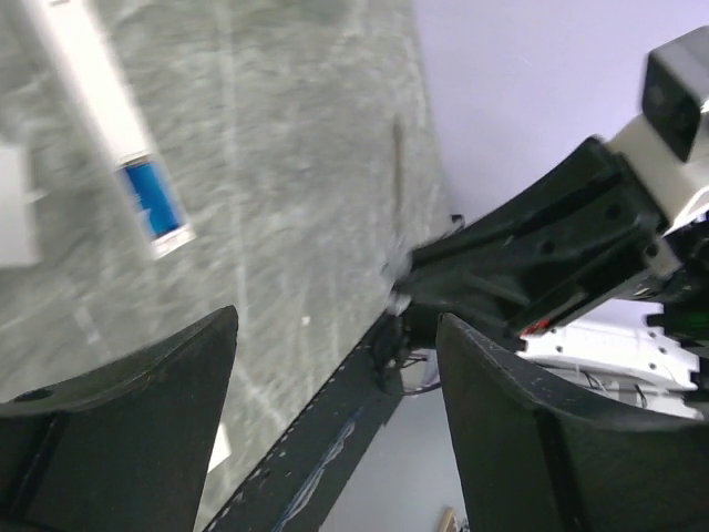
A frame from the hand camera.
Input: From this vantage point, how far off is point x=84, y=247?
Output: Roughly 249 mm
Input: Please verify whether the lens is less than 210 mm from point x=288, y=495. (Y/N)
Output: N
Input: Taking point x=487, y=233 as the closer one, how much farther is point x=167, y=251?
Output: Roughly 42 mm
Input: What's the range from the camera to point x=511, y=43?
Output: Roughly 632 mm
Input: Check whether point x=119, y=272 lies at a greater depth than point x=708, y=388. (Y/N)
Output: N
